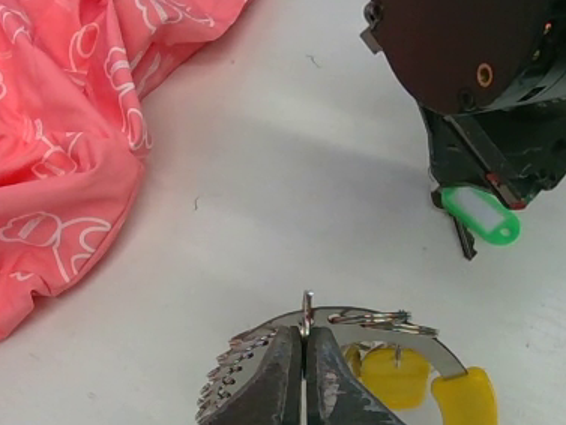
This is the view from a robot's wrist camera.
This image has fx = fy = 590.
Facing the lens head-on, would the yellow-tagged key at (466, 395) be off to your right or left?
left
Would the yellow-tagged key at (466, 395) need a longer hook than the green-tagged key at (476, 207) to pull it in to the camera?
no
Working up from the photo's lower edge, would the yellow-tagged key at (466, 395) be met later than the green-tagged key at (476, 207)?
no
Assuming x increases rightward, does the yellow-tagged key at (466, 395) have a larger x-coordinate than the image's centre pixel?
yes
If grasping right here misses the green-tagged key at (476, 207), should the retry be further to the left or right in the camera view?
right
From the camera's view, which side of the gripper, right or left, is opposite the side the green-tagged key at (476, 207) is on?
left
